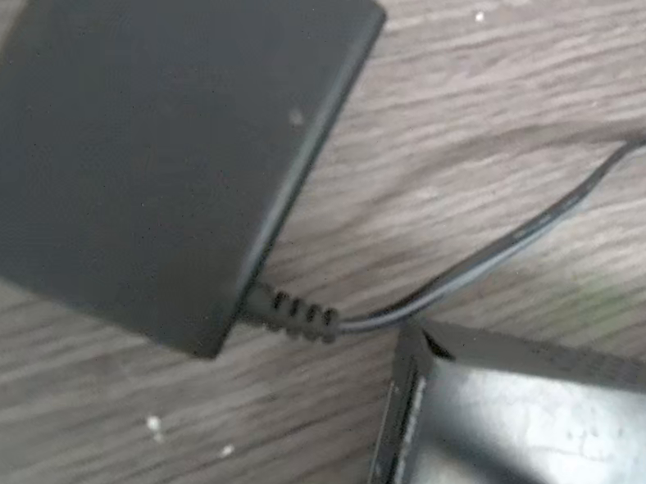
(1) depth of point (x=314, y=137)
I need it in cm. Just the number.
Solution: 7.2
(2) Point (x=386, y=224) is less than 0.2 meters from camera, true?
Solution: yes
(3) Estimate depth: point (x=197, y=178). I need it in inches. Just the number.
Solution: 2.8
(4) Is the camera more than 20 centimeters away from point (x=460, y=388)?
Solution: no
